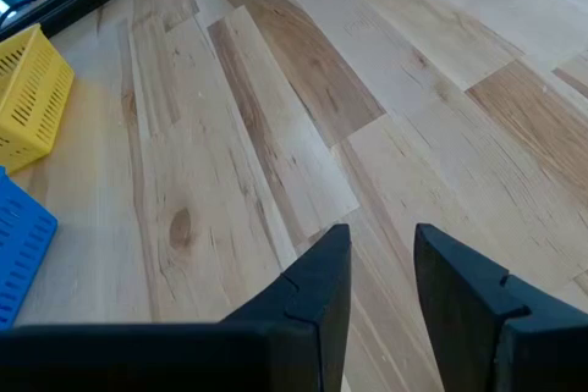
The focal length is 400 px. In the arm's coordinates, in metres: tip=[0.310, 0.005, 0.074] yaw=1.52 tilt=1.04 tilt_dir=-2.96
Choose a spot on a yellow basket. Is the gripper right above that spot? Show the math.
Yellow basket: at (12, 82)
Going straight down, the gripper lands at: (446, 324)
Error right in the picture: about -0.339 m
Error up in the picture: about 0.222 m
Picture right, in the arm's axes = (cos(yaw), sin(yaw)) = (cos(1.52), sin(1.52)) = (0.051, 0.999)
Picture up, in the arm's axes = (-sin(yaw), cos(yaw)) = (-0.999, 0.051)
Move = error right * picture right + error up * picture up = -0.339 * (0.051, 0.999) + 0.222 * (-0.999, 0.051) = (-0.239, -0.327) m
Target = tip + move = (0.310, 0.005) + (-0.239, -0.327) = (0.071, -0.322) m
Distance to move = sqrt((-0.239)^2 + (-0.327)^2) = 0.405 m
Lined up (within 0.02 m)? 0.405 >= 0.02, so no
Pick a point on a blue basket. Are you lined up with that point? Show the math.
Blue basket: at (4, 227)
Going straight down, the gripper lands at: (446, 324)
Error right in the picture: about -0.274 m
Error up in the picture: about 0.076 m
Picture right, in the arm's axes = (cos(yaw), sin(yaw)) = (cos(1.52), sin(1.52)) = (0.051, 0.999)
Picture up, in the arm's axes = (-sin(yaw), cos(yaw)) = (-0.999, 0.051)
Move = error right * picture right + error up * picture up = -0.274 * (0.051, 0.999) + 0.076 * (-0.999, 0.051) = (-0.090, -0.270) m
Target = tip + move = (0.310, 0.005) + (-0.090, -0.270) = (0.220, -0.265) m
Distance to move = sqrt((-0.090)^2 + (-0.270)^2) = 0.285 m
Lined up (within 0.02 m)? 0.285 >= 0.02, so no
